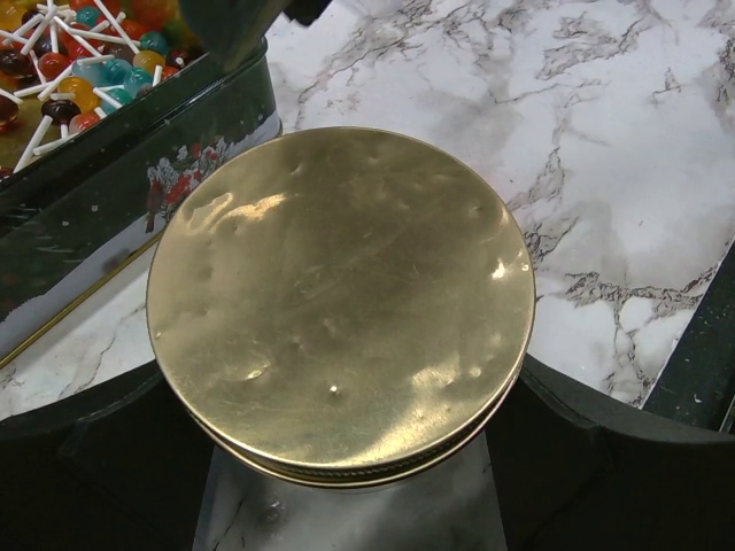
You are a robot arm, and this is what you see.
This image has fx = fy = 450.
From the camera, the tin located at (126, 171) is more distant than the gold lid located at (340, 304) by 0.058 m.
Point (416, 400) has a depth from the camera of 0.083 m.
A straight line from the gold lid located at (340, 304) to point (416, 400) would be 0.024 m long.
Between point (168, 242) and point (640, 106), the lens is nearest to point (168, 242).
distance from point (155, 470) to the tin located at (126, 171) is roughly 0.101 m
